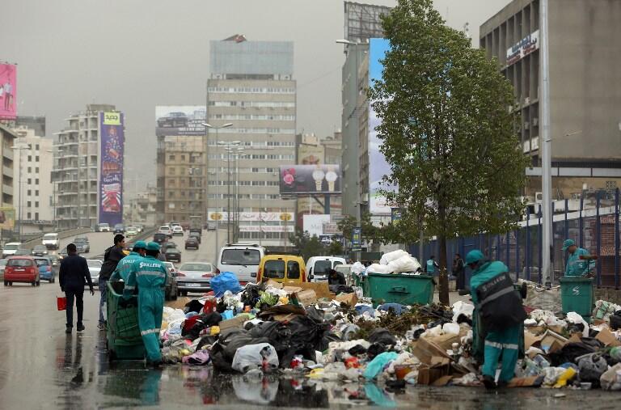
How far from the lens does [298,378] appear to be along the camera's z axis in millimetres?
12391

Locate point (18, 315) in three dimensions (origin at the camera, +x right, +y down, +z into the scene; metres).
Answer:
(-6.83, 2.59, 24.59)

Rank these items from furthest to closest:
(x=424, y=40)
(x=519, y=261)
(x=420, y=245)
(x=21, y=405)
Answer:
(x=420, y=245) → (x=519, y=261) → (x=424, y=40) → (x=21, y=405)

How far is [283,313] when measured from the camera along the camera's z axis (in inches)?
618

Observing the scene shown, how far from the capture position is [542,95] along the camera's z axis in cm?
2881

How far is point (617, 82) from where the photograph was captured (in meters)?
75.4

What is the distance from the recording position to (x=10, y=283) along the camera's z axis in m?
52.2

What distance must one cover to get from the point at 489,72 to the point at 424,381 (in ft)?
48.9

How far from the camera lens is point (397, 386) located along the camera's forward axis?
11.6 metres

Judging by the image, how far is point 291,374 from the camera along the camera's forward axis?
1281 centimetres

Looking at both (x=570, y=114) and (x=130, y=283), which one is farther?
(x=570, y=114)

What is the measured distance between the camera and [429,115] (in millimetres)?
24641

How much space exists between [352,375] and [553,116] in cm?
6515

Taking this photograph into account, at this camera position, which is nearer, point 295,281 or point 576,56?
point 295,281

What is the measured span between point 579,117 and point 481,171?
2080 inches

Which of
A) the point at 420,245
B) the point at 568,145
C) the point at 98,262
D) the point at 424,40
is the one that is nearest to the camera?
the point at 424,40

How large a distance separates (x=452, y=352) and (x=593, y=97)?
2607 inches

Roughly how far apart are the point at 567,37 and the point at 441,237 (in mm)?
53914

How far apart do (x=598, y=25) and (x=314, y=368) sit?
221 feet

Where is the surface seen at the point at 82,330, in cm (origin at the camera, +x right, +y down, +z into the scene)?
(-422, 232, 1945)

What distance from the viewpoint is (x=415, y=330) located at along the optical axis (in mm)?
14250

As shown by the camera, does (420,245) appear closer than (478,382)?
No

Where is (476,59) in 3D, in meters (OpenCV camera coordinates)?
(3.99, -3.50, 25.28)
